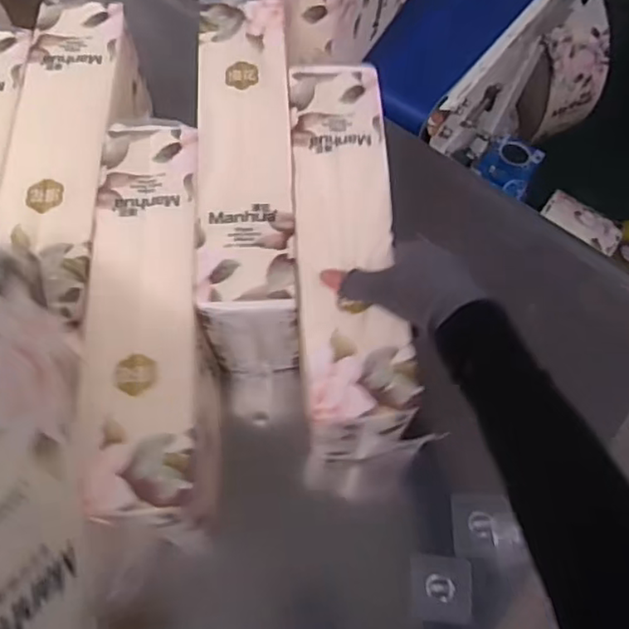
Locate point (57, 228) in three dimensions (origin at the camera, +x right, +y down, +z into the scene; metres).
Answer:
(-0.218, -0.073, 0.548)

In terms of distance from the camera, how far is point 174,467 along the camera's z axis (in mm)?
473

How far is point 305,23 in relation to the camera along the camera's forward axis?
68.4 centimetres

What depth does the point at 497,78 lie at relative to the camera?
35.51 inches

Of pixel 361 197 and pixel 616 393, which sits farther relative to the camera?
pixel 616 393

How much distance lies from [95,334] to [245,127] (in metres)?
0.232

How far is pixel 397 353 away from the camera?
0.515m

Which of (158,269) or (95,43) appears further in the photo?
(95,43)

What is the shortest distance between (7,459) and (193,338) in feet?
0.600

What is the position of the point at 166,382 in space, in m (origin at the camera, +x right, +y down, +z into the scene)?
(-0.115, 0.052, 0.500)

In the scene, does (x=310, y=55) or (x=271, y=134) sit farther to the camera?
(x=310, y=55)

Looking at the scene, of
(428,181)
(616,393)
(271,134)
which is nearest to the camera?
(271,134)

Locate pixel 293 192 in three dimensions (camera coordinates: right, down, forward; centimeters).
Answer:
(-1.9, -10.9, 57.3)

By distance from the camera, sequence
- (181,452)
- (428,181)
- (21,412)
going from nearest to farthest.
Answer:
(21,412) < (181,452) < (428,181)

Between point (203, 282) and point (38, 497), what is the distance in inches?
8.29

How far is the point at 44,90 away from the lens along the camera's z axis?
1.986 ft

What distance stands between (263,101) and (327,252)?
0.167 m

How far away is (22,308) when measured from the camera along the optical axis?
0.381m

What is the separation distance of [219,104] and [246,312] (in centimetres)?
21.0

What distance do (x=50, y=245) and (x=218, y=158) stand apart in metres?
0.163

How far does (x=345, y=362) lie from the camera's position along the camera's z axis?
20.01 inches

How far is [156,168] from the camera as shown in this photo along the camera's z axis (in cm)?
57.6

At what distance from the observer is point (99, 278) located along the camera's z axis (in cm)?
53.3
